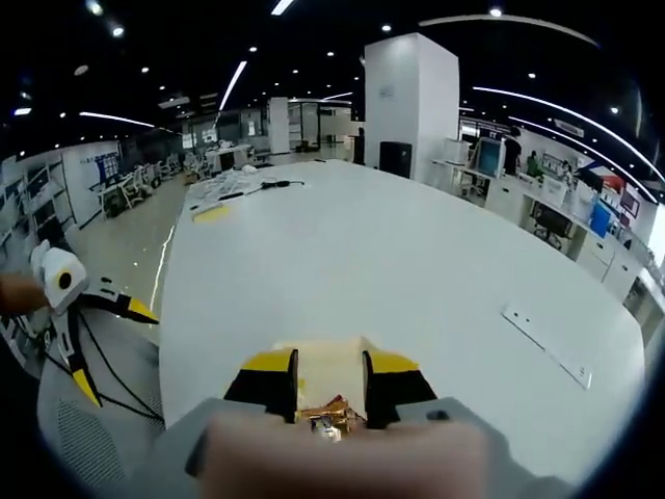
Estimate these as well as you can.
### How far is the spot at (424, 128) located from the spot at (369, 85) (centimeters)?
Around 113.0 cm, point to point.

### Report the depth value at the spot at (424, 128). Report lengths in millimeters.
About 2236 mm.

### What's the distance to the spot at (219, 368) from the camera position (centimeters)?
25.3 cm or so.

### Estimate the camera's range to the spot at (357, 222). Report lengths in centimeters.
It's about 64.0 cm away.

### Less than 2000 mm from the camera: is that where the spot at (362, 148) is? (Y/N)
N

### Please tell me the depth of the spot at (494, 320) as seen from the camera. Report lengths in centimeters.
It's roughly 30.8 cm from the lens.

